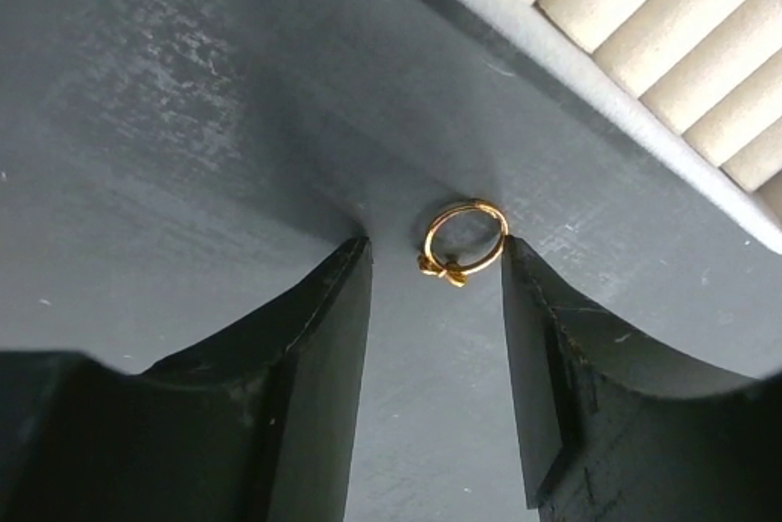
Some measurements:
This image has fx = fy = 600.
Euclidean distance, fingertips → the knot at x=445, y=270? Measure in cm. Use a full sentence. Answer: Right now, the knot at x=445, y=270 is 0.9 centimeters from the gripper tips.
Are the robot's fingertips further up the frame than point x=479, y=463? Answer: Yes.
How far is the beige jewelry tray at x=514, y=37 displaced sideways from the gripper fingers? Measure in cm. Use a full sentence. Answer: Measured left/right from the fingertips, the beige jewelry tray at x=514, y=37 sits 1.2 centimeters to the right.
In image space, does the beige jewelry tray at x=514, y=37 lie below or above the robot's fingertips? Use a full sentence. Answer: In the photo, the beige jewelry tray at x=514, y=37 is above the robot's fingertips.
